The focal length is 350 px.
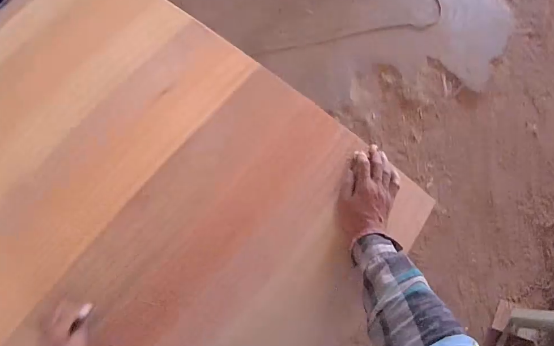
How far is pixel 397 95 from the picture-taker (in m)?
1.60

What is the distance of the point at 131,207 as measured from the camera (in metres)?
0.55

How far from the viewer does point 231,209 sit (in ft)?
1.88

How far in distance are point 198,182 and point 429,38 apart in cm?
169.5

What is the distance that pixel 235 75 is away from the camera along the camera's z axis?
0.64m

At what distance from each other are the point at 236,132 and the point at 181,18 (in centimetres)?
28.1

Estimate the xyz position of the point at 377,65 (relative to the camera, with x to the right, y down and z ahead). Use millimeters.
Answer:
(516, -528, 1642)

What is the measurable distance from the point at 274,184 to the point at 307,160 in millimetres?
72

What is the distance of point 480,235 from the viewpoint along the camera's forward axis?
1505mm

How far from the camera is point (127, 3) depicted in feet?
2.12

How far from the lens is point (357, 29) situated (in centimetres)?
170.8

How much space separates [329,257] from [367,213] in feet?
0.32

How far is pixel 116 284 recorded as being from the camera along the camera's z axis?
499mm

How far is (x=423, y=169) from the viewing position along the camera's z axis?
1.52 metres

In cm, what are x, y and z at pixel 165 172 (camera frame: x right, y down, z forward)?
(-19.0, 0.1, 57.5)

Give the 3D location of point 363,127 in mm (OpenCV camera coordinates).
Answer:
(395, -201, 1551)
